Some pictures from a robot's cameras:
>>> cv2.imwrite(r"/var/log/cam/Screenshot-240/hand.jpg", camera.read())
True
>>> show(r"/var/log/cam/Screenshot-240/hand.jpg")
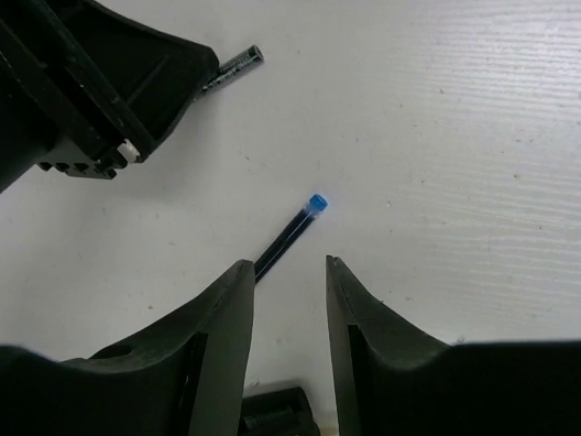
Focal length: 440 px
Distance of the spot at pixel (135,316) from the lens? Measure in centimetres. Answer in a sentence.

Looking through the camera, the spot at pixel (135,316) is about 30.0 centimetres away.

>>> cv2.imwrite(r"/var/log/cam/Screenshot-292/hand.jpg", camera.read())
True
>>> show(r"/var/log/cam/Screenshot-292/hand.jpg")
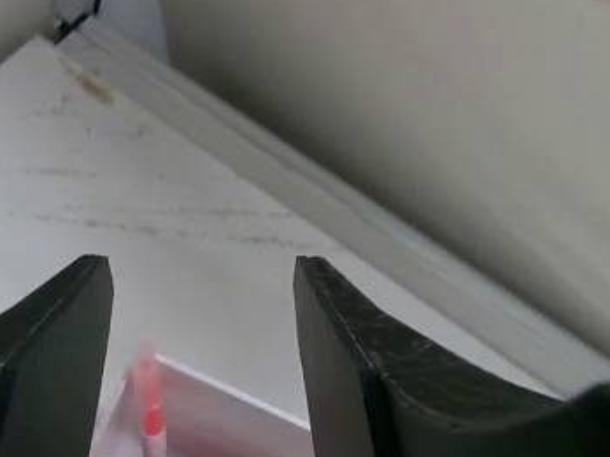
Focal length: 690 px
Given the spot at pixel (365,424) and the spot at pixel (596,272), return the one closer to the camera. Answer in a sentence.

In the depth comparison of the spot at pixel (365,424) and the spot at pixel (596,272), the closer one is the spot at pixel (365,424).

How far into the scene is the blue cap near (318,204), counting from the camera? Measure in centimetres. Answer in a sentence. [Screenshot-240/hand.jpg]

From where the picture was taken, the blue cap near (318,204) is about 24.5 centimetres away.

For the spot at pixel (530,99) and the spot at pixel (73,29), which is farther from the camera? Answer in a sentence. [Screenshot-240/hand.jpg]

Comparing the spot at pixel (73,29) and the spot at pixel (530,99), the more distant object is the spot at pixel (530,99).

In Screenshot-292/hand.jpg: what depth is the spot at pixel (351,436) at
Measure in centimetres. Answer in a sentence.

The depth of the spot at pixel (351,436) is 8.8 centimetres.

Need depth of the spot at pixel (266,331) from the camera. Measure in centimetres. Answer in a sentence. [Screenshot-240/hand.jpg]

The camera is separated from the spot at pixel (266,331) by 26.8 centimetres.

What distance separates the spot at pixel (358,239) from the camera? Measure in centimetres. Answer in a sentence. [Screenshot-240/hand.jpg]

The depth at the spot at pixel (358,239) is 24.2 centimetres.

